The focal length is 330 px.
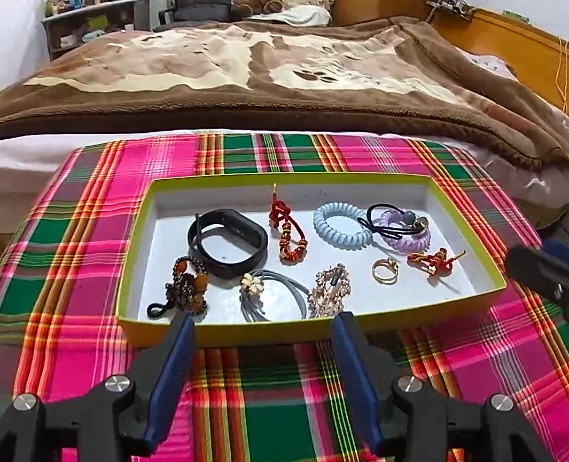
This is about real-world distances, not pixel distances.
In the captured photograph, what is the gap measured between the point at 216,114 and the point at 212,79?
0.996 feet

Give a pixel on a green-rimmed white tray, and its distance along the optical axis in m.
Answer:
(136,253), 0.221 m

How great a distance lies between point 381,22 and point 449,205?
5.857 ft

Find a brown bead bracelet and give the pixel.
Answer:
[187,287]

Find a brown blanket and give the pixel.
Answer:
(267, 82)

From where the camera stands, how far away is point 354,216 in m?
0.299

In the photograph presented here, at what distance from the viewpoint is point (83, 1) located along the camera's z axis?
1632 mm

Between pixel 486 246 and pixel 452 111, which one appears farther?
pixel 452 111

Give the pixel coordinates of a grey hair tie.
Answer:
(267, 295)

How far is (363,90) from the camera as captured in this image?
75.4 centimetres

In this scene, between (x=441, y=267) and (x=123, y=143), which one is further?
(x=123, y=143)

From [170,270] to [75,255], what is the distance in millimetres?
91

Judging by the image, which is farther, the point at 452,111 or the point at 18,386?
the point at 452,111

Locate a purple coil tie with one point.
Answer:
(416,244)

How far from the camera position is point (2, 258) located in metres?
0.219

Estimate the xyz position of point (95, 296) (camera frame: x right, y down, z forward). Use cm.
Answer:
(-13.9, 4.9, 21.2)

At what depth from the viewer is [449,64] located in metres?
1.088

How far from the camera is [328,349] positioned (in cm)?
20.2

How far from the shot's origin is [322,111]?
0.537 metres

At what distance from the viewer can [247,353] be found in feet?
0.642

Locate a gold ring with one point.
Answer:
(386, 270)

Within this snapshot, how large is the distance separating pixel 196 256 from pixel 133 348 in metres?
0.082

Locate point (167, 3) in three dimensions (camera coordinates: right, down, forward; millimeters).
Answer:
(-855, -1750, 1951)
